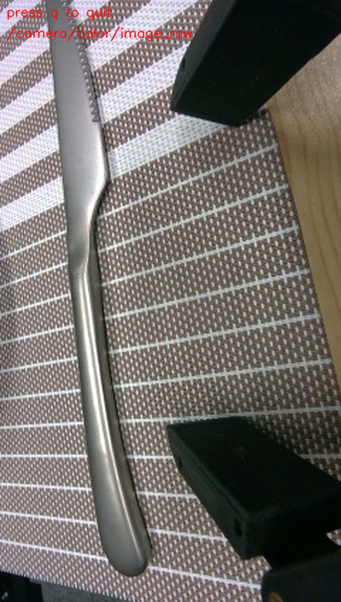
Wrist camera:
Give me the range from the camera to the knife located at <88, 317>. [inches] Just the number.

4.5

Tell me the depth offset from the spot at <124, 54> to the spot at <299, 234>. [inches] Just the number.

-1.0

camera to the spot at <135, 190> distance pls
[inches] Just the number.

4.4

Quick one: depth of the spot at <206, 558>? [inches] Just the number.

4.0

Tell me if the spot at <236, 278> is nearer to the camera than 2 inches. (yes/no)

No

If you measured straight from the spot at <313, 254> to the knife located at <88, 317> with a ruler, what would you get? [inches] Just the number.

3.1

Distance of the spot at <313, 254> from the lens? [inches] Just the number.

3.4

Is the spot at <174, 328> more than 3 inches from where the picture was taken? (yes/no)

Yes

